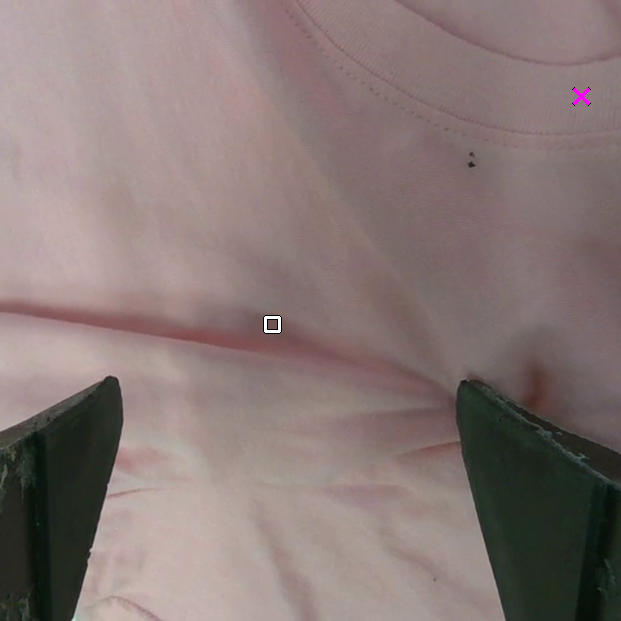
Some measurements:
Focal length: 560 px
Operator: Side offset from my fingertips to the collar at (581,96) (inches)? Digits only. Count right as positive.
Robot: 2.6
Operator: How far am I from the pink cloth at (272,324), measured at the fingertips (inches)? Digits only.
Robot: 1.1
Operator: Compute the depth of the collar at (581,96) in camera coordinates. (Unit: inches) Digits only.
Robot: 4.8
